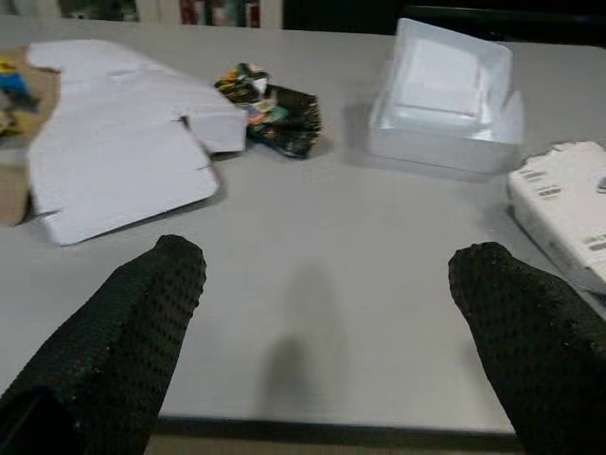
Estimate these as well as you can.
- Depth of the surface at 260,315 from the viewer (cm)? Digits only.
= 16.7
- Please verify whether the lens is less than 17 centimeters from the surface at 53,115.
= no
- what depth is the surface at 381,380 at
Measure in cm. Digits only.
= 14.7
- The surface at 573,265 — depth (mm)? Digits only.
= 189
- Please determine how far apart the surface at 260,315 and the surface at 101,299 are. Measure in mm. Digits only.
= 105
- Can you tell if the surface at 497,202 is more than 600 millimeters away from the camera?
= no
